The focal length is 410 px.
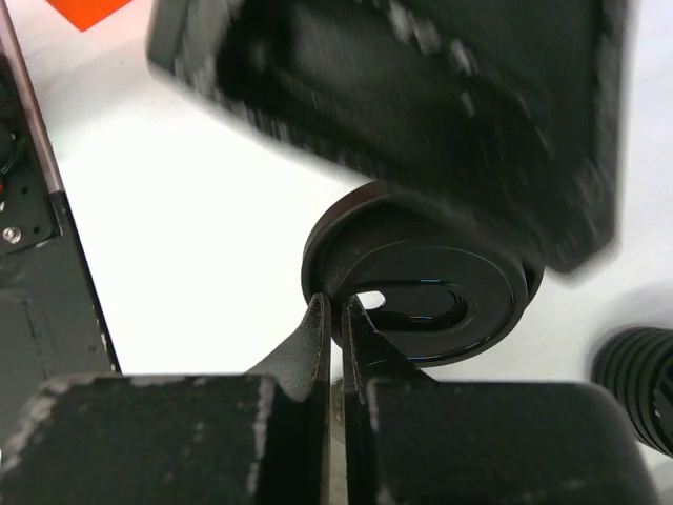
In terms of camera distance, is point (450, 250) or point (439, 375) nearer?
point (450, 250)

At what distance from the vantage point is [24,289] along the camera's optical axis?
0.38 meters

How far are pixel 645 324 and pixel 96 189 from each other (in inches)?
20.00

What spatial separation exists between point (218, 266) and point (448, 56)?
0.34 metres

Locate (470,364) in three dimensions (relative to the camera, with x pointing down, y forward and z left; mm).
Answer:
(94, 353, -111)

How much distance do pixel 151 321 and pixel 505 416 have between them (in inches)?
15.34

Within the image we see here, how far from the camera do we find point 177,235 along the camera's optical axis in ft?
1.24

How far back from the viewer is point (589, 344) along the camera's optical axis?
34.8 cm

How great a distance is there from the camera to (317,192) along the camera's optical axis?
1.227 feet

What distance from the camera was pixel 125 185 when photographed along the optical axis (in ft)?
1.26

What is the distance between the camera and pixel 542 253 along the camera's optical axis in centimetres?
8.2

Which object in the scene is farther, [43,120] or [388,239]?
[43,120]

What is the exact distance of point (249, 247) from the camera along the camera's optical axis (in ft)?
1.22

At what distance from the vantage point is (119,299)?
375 millimetres

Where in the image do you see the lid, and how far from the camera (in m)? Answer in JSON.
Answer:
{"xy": [421, 289], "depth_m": 0.143}

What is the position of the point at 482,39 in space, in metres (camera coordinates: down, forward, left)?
(-0.032, 0.061, -0.021)

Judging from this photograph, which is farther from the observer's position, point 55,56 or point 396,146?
point 55,56

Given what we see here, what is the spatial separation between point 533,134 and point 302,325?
0.07 metres
